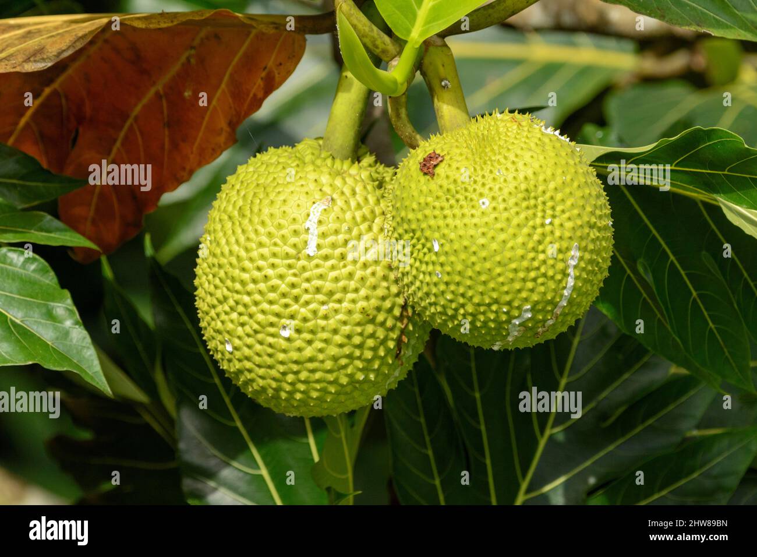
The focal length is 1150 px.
1. How long is the pair of fruits? [m] Number only.
0.247
2. What's the green breadfruit fruit seen at 306,282's width? [m] Number only.
0.160
3. 0.03 m: is the fruit stem seen at 444,85 wider than that?
No
4. From the camera, how far is the pair of fruits? [m] Number only.
0.686
